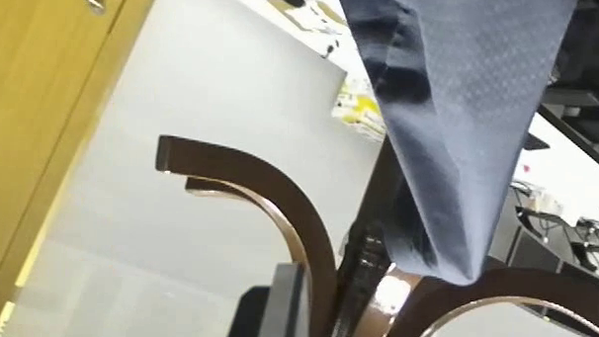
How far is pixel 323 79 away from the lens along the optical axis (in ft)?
9.056

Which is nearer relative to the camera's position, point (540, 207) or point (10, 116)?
point (10, 116)

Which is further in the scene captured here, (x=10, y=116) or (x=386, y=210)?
(x=10, y=116)

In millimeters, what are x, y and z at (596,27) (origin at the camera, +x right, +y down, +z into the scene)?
(879, -418, 1956)

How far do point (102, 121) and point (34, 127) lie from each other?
0.756ft

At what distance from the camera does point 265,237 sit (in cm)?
273.2

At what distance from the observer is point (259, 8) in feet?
8.033

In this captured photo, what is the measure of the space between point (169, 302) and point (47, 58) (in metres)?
0.960

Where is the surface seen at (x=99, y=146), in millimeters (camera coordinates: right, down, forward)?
(-664, -69, 2337)

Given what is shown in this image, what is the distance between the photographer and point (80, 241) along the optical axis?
2337 mm

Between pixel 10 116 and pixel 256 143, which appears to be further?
pixel 256 143

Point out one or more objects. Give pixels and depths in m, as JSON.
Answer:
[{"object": "curled hooks", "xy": [523, 286], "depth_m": 0.346}]

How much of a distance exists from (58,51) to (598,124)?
1.933 metres

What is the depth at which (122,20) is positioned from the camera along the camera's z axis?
89.61 inches

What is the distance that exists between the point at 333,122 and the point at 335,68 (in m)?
0.217

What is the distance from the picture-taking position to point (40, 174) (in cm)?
218.9

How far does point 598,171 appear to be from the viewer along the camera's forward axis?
263.5cm

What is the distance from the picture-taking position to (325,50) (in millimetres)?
2580
